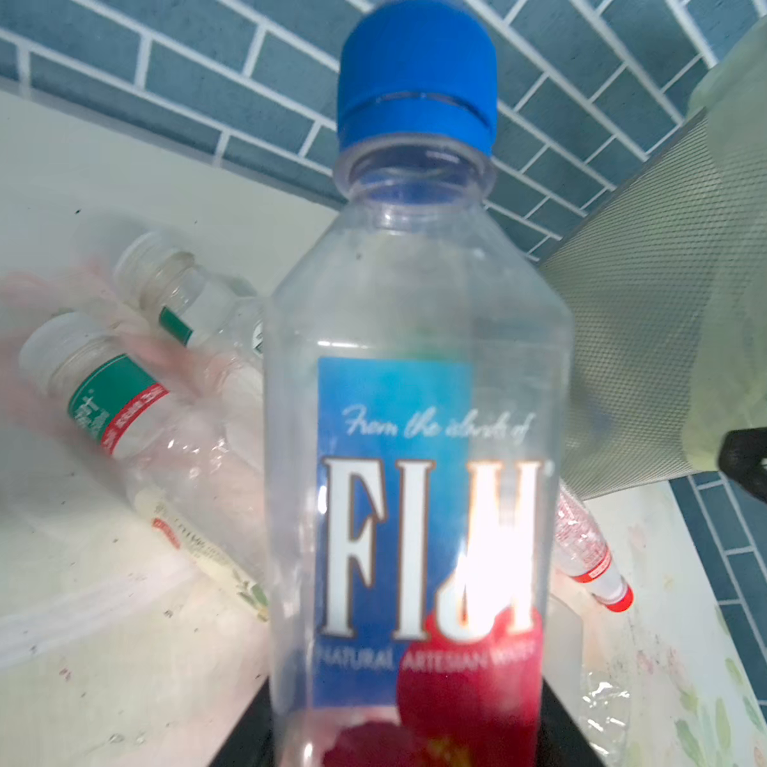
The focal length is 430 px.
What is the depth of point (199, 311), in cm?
23.8
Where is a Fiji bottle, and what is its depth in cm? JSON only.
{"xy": [452, 560], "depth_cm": 6.1}
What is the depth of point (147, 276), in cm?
23.2
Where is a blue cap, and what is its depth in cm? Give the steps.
Position in the image: (418, 59)
Edge pixels: (340, 73), (497, 79)
Span in pixels = √((497 - 340)² + (79 - 73)²) = 157 px
Physical span ≈ 2.8 cm
Distance = focal length · physical span / span in pixels = 430 · 2.8 / 157 = 7.7 cm
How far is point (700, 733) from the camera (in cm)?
45.1
